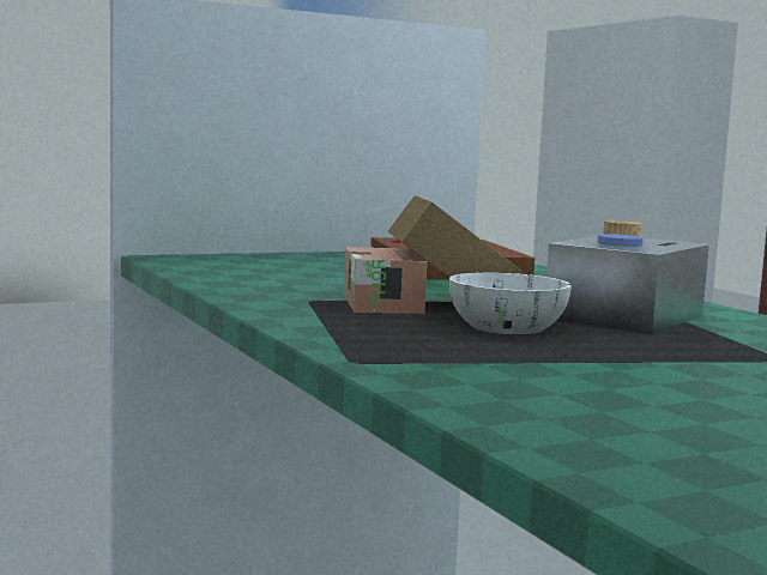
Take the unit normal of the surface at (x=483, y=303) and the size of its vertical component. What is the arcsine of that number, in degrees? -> 14°
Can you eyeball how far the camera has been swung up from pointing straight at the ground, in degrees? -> 81°
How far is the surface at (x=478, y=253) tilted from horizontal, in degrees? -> 90°
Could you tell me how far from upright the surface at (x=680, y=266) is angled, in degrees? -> 0°
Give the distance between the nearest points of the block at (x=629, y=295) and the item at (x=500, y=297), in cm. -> 1.6 centimetres
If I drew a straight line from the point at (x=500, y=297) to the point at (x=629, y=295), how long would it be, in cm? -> 14.3 centimetres
